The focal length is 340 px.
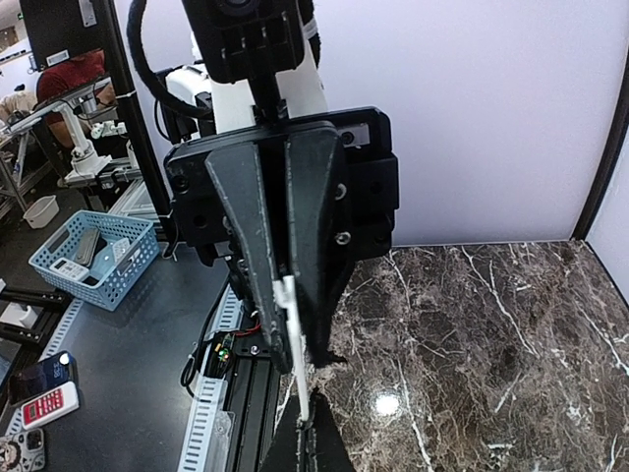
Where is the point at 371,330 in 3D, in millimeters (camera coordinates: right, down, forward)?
(109, 154, 531)

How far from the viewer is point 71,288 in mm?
598

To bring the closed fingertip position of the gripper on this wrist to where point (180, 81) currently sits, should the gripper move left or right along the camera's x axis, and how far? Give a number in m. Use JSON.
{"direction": "left", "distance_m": 0.153}

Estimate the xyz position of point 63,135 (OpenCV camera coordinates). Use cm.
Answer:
(-101.9, -42.7, 112.1)

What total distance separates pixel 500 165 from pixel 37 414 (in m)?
0.99

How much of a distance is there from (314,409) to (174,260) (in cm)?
68.7

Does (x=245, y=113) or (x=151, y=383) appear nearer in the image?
(x=245, y=113)

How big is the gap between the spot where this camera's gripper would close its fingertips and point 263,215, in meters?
0.06

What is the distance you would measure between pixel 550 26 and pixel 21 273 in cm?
285.9

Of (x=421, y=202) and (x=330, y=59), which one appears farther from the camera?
(x=421, y=202)

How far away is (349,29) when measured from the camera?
0.47 m

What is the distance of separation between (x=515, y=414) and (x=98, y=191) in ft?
4.47

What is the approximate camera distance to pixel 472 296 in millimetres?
560

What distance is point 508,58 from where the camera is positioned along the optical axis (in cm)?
46.4

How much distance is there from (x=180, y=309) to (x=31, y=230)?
261.5 centimetres

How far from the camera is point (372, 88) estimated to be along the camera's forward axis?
0.53 m

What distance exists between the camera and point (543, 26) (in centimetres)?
41.2

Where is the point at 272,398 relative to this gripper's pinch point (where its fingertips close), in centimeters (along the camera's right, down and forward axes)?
(-4.8, 18.4, 35.8)

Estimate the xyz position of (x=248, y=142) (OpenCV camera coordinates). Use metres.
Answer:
(-0.022, -0.036, 0.123)

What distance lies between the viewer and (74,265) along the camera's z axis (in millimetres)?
643

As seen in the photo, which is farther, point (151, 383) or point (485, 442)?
point (151, 383)

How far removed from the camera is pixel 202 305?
601 millimetres

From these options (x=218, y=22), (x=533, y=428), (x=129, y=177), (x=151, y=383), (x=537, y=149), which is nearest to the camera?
(x=218, y=22)

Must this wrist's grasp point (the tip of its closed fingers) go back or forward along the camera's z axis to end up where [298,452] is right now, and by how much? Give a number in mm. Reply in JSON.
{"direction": "back", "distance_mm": 28}

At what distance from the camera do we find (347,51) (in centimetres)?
49.2

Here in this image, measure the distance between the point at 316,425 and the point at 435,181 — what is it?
631mm

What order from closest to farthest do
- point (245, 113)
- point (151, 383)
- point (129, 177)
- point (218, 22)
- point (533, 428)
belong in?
point (218, 22) → point (245, 113) → point (533, 428) → point (151, 383) → point (129, 177)
